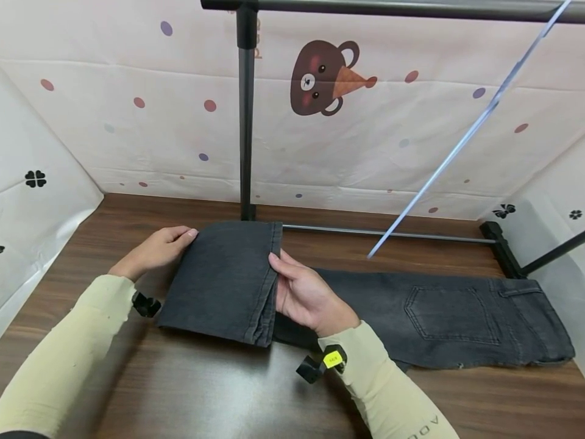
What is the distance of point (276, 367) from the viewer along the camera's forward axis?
0.471 m

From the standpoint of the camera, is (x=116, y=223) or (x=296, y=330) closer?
(x=296, y=330)

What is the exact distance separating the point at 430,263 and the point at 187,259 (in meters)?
0.507

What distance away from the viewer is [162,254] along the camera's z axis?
44.3cm

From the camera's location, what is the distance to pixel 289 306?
0.406 meters

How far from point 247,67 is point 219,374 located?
489mm

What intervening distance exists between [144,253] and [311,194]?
1.283 feet

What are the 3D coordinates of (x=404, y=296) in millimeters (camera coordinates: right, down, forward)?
(209, 161, 560)

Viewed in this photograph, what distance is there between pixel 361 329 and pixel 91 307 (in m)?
0.362

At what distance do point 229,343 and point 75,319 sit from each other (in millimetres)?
245

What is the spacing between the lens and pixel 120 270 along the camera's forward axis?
16.00 inches

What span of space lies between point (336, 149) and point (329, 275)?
0.272 meters

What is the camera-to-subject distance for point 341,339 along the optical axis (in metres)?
0.370

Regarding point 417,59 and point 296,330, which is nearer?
point 417,59

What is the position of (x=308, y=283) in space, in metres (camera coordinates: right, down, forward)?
(0.020, 0.094, 0.379)

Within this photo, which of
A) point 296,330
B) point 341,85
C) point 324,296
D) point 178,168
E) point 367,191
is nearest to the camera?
point 324,296

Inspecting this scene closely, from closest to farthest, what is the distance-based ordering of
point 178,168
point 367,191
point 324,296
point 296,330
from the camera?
1. point 324,296
2. point 296,330
3. point 178,168
4. point 367,191

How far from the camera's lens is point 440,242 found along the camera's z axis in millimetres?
707

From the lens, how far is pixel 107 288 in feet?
1.226

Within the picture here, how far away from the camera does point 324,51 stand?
38.2 cm

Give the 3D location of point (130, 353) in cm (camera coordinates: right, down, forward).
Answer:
(-27.5, 25.3, 45.5)

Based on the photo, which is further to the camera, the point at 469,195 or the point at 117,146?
the point at 469,195

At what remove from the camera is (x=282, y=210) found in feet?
2.323
